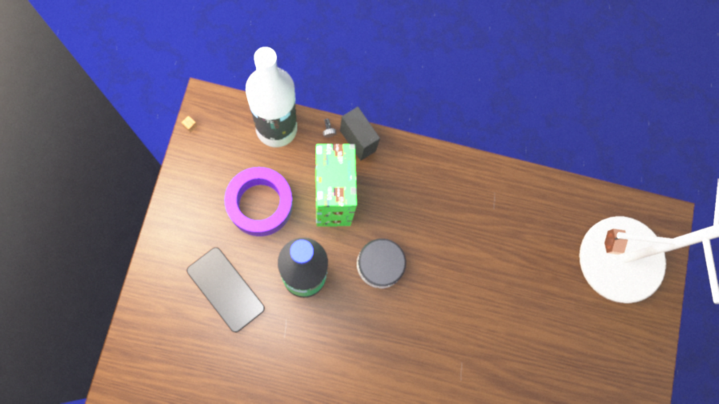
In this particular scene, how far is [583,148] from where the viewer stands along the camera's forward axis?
2.24 metres

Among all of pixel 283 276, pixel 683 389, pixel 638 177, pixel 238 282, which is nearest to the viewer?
pixel 283 276

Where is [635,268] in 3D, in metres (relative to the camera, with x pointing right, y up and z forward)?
(0.503, -0.120, 1.201)

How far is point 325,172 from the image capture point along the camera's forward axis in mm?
1034

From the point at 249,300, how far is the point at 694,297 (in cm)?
163.2

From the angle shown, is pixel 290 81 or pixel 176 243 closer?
pixel 290 81

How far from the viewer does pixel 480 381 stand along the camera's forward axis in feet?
3.77

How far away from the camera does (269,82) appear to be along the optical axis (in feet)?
3.22

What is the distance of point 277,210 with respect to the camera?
45.04 inches

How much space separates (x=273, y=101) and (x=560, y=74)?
1544mm

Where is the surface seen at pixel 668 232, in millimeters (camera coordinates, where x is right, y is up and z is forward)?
(579, -56, 1235)

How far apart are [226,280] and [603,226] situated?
2.264ft

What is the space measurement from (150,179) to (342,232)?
101.1 cm

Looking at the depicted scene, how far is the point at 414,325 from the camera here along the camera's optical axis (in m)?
1.16

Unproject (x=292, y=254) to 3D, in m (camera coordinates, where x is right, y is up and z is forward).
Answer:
(-0.089, -0.070, 0.875)

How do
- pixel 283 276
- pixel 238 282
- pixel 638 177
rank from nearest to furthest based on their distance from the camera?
1. pixel 283 276
2. pixel 238 282
3. pixel 638 177

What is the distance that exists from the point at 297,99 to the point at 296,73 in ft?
0.31

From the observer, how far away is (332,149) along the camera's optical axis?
1043 mm

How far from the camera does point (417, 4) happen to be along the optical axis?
7.588 ft

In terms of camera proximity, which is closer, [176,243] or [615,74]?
[176,243]

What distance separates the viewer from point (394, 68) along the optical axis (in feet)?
7.39

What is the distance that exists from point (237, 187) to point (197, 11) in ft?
4.30

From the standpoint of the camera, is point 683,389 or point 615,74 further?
point 615,74
